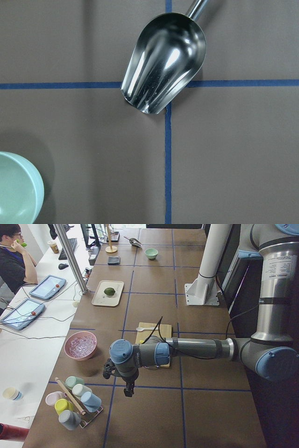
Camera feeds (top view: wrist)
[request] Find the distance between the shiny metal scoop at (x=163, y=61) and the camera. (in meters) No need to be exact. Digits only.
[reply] 0.32
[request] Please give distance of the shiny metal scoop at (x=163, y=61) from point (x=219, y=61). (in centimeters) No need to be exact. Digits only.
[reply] 9
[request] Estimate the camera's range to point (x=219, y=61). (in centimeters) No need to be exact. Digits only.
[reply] 33
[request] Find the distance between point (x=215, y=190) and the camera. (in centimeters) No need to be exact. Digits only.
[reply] 33
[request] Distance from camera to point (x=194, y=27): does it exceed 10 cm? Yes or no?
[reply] yes
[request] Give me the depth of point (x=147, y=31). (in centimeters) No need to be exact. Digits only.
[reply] 30
